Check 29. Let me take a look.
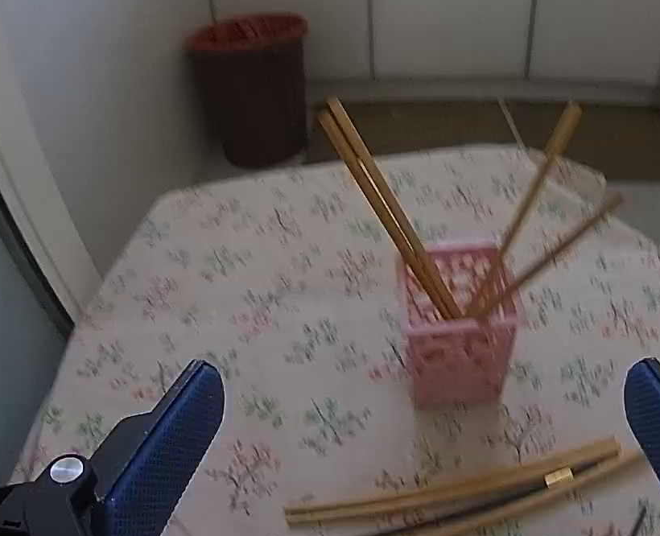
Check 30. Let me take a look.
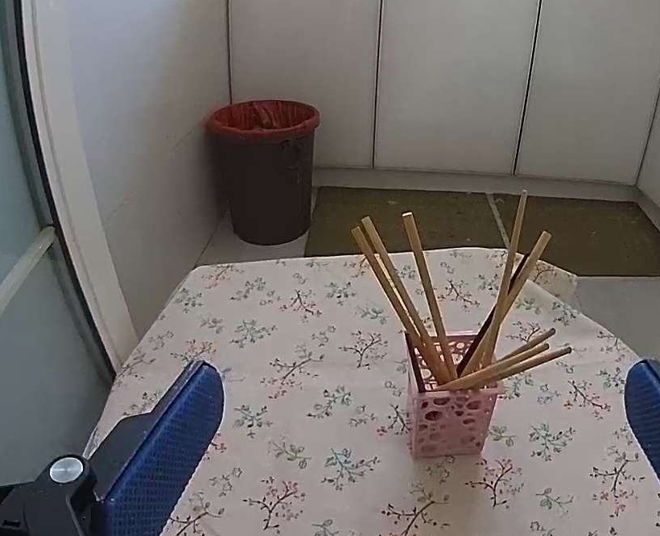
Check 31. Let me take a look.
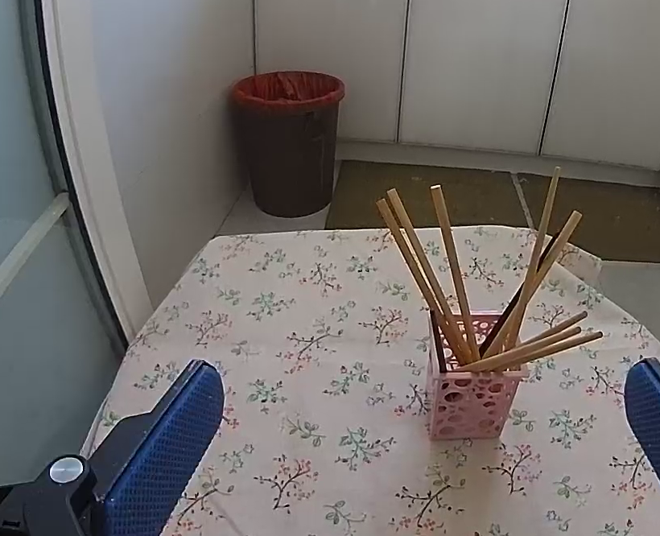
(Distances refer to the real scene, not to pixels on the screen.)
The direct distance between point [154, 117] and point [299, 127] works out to 35.5 cm.
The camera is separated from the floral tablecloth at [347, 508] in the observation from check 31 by 38.7 cm.
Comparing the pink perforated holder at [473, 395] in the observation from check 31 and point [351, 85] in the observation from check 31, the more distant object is point [351, 85] in the observation from check 31.
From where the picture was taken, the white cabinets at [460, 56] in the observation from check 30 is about 115.3 cm away.
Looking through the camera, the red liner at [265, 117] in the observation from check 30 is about 123.7 cm away.
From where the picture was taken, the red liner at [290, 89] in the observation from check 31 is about 120.7 cm away.
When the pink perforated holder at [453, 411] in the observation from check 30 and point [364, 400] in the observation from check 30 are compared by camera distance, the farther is point [364, 400] in the observation from check 30.
